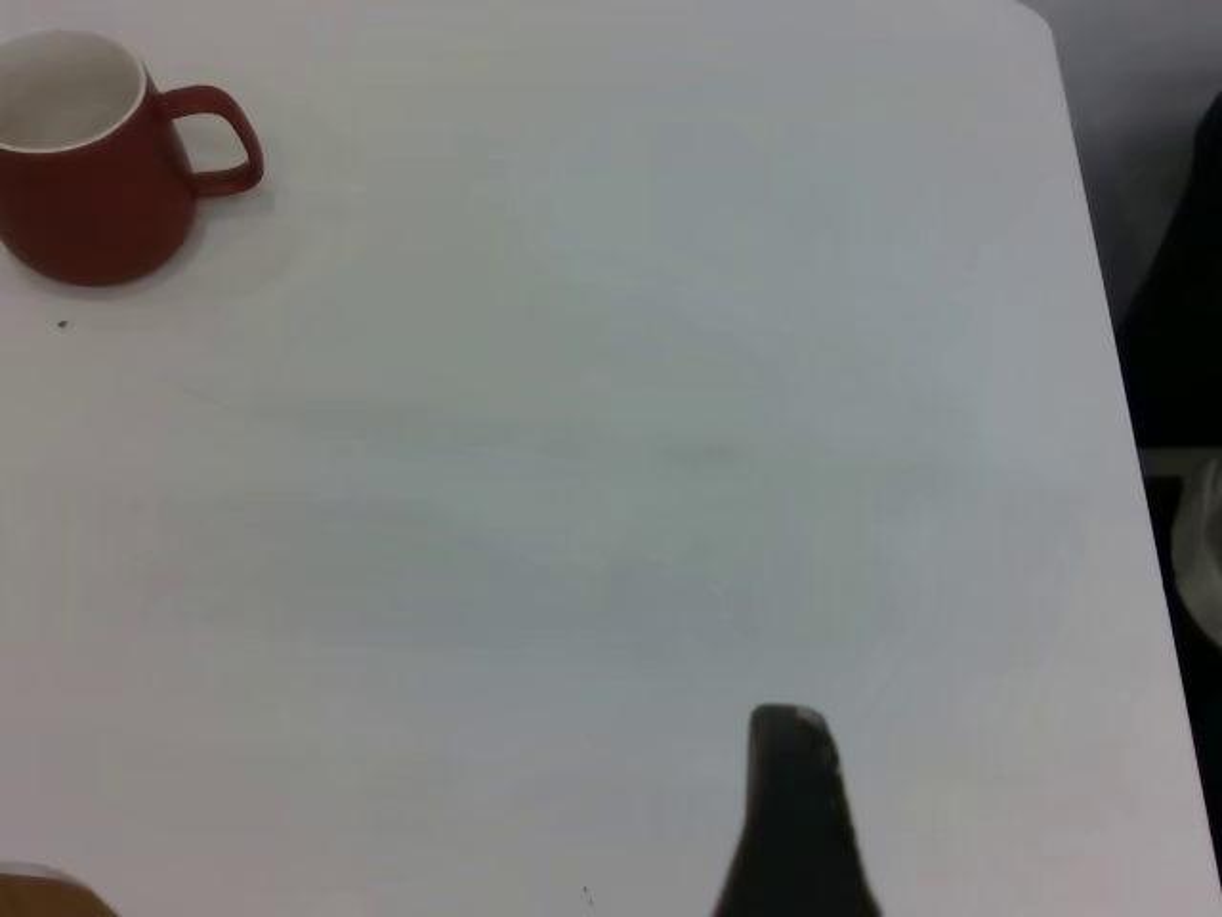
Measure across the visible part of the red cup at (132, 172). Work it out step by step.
Actual size ~ 10.1 cm
Edge pixels: (132, 54), (132, 279)
Size in pixels = 279 - 54 = 225 px
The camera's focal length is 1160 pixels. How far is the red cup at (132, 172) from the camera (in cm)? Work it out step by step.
Distance from the camera = focal length * actual size / size in pixels = 1160 * 10.1 / 225 = 52.1 cm
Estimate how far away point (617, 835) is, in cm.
44.7
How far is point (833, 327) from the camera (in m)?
0.576
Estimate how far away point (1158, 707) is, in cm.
48.6
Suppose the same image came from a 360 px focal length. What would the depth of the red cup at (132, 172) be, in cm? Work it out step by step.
Distance from the camera = focal length * actual size / size in pixels = 360 * 10.1 / 225 = 16.2 cm
